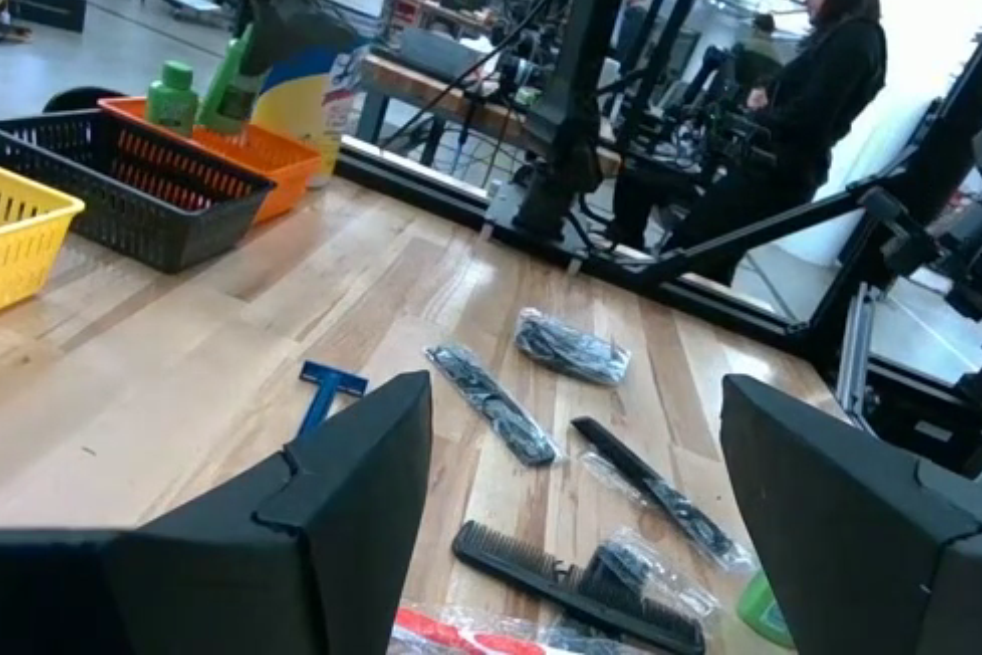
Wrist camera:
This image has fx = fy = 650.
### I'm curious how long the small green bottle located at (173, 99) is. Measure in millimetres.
51

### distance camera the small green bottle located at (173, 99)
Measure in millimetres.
521

